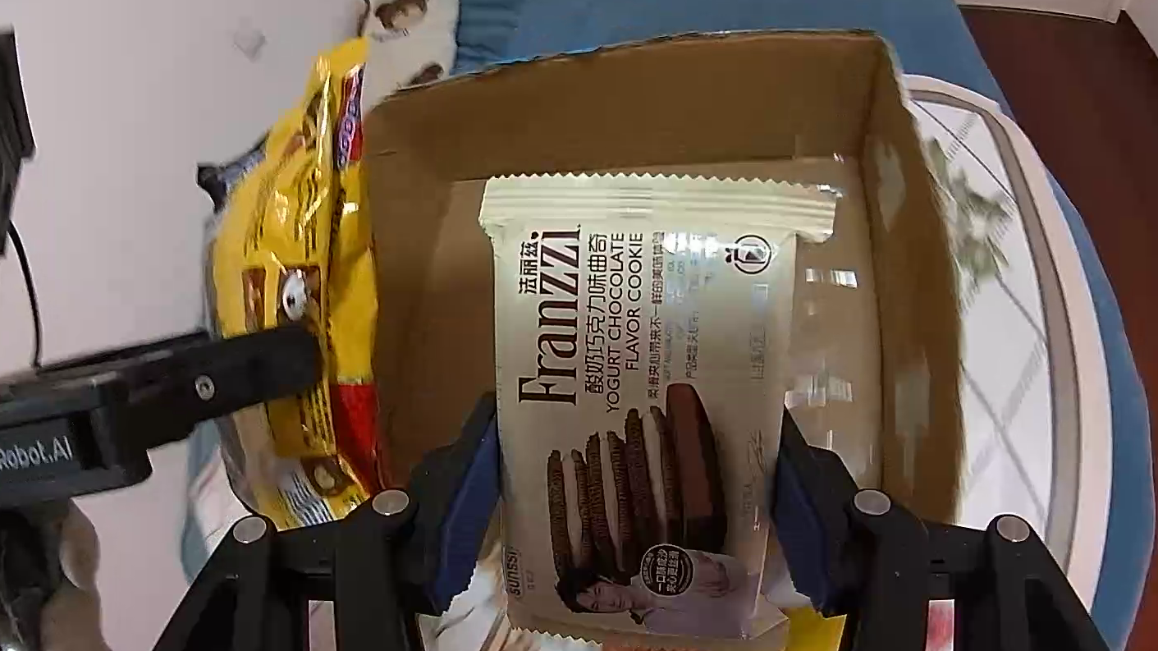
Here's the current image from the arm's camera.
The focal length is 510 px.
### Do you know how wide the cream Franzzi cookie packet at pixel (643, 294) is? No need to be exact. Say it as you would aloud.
six centimetres

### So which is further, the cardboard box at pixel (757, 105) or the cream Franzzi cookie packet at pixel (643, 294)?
the cardboard box

